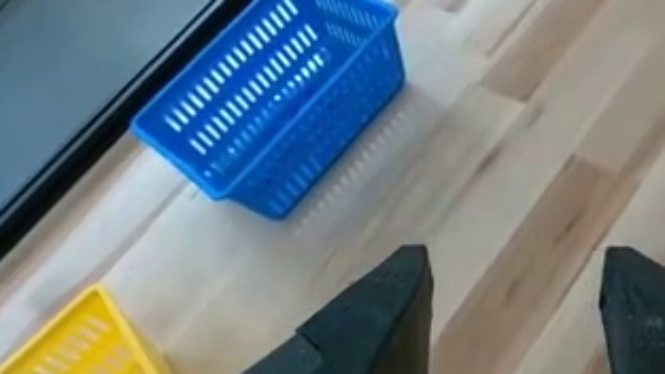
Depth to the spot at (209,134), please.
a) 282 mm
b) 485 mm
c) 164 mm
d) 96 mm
b) 485 mm

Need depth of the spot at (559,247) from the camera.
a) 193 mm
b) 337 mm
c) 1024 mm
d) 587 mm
b) 337 mm

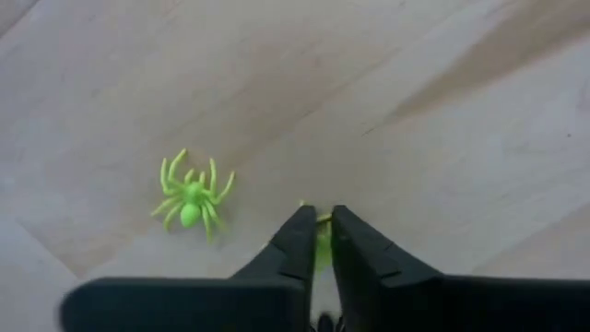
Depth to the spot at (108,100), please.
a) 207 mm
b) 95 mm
b) 95 mm

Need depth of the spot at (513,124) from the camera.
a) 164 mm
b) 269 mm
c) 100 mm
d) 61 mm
c) 100 mm

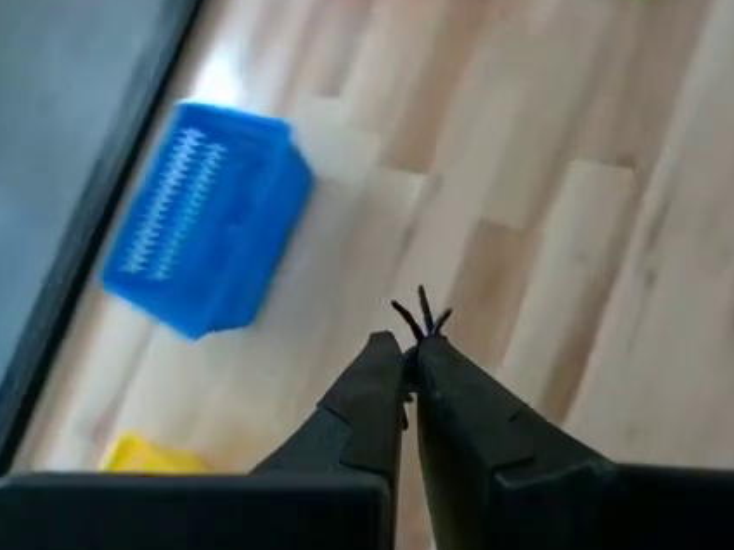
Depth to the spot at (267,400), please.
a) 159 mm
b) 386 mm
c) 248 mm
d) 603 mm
b) 386 mm

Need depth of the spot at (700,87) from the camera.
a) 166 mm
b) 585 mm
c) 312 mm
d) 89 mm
c) 312 mm

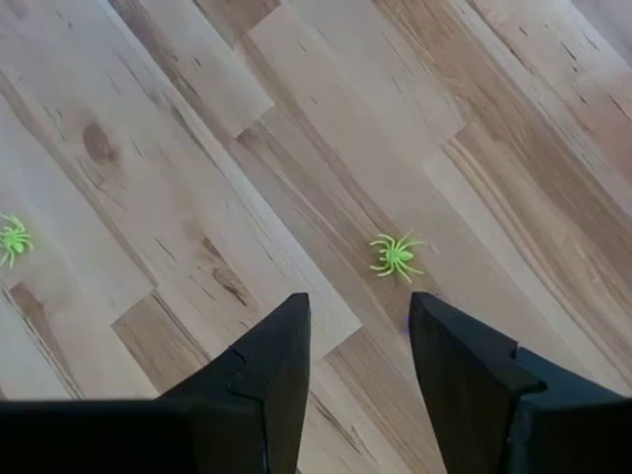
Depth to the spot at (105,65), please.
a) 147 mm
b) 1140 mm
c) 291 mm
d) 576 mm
c) 291 mm

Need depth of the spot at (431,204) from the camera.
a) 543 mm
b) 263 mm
b) 263 mm

